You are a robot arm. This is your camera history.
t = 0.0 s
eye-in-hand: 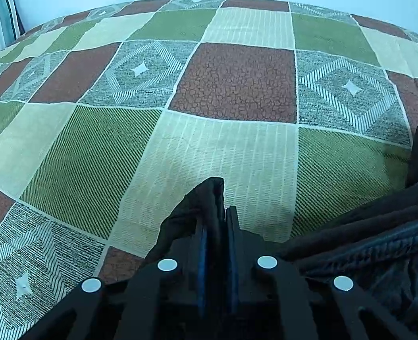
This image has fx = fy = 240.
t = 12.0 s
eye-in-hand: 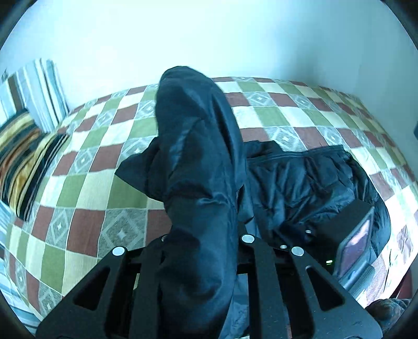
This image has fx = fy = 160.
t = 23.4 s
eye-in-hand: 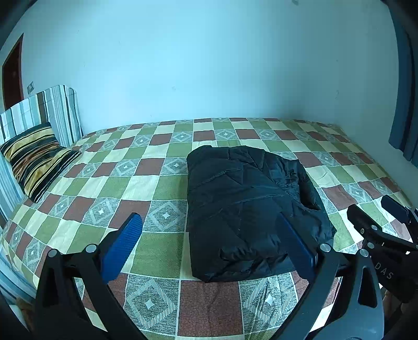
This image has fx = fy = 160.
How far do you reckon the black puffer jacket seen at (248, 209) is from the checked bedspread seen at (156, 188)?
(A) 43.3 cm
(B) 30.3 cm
(B)

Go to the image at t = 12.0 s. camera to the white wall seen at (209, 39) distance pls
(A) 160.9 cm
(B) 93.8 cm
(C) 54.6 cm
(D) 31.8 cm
(C)

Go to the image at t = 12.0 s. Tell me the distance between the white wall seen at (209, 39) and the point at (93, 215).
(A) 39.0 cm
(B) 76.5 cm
(B)

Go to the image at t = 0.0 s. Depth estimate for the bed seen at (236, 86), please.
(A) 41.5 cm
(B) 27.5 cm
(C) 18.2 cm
(C)

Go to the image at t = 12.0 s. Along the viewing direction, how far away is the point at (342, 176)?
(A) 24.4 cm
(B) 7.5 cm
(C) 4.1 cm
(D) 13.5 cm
(A)

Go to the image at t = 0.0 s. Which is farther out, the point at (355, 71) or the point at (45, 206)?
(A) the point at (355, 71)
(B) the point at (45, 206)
(A)

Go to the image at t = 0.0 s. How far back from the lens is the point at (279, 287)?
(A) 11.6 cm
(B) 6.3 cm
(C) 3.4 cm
(B)

